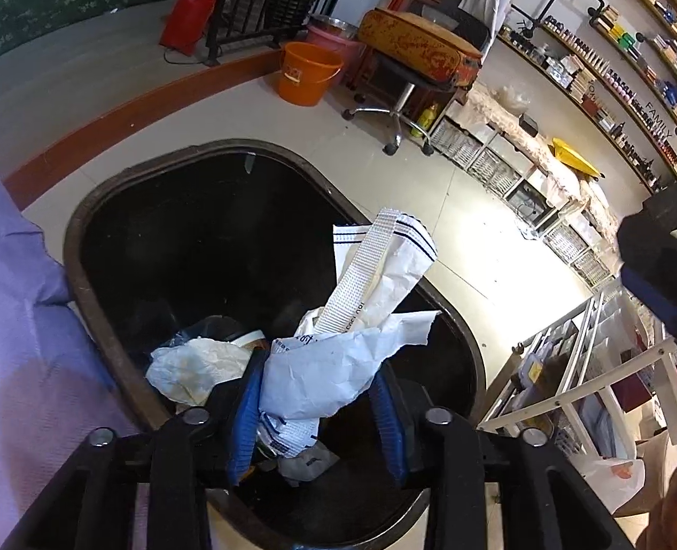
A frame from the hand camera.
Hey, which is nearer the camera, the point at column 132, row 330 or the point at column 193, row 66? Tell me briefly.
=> The point at column 132, row 330 sits closer.
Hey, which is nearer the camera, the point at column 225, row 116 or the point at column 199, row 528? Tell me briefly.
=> The point at column 199, row 528 sits closer.
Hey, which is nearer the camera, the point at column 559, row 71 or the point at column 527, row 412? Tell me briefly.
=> The point at column 527, row 412 sits closer.
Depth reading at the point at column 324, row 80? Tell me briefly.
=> The depth is 1352 millimetres.
